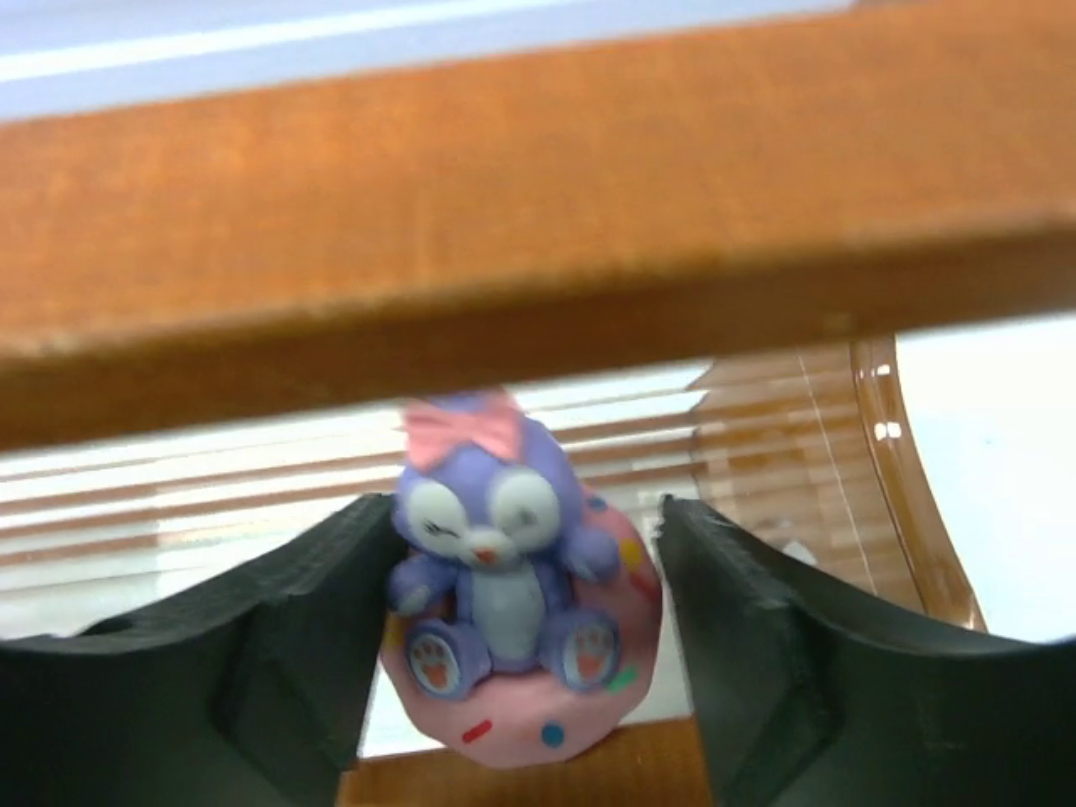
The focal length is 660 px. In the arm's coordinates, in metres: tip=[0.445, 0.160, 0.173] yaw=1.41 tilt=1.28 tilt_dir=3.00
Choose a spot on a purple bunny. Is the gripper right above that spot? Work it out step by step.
Purple bunny: pixel (491, 503)
Where the gripper would land: (521, 484)
Error right in the picture ~ -0.003 m
Error up in the picture ~ -0.015 m
Picture right, in the arm's axes = (cos(yaw), sin(yaw)) = (cos(1.41), sin(1.41)) = (0.160, 0.987)
Picture up, in the arm's axes = (-sin(yaw), cos(yaw)) = (-0.987, 0.160)
Move = error right * picture right + error up * picture up = -0.003 * (0.160, 0.987) + (-0.015) * (-0.987, 0.160) = (0.014, -0.005) m
Target = tip + move = (0.445, 0.160) + (0.014, -0.005) = (0.459, 0.155) m
Distance to move = sqrt(0.014**2 + (-0.005)**2) = 0.015 m
Lined up (within 0.02 m)? 0.015 < 0.02, so yes
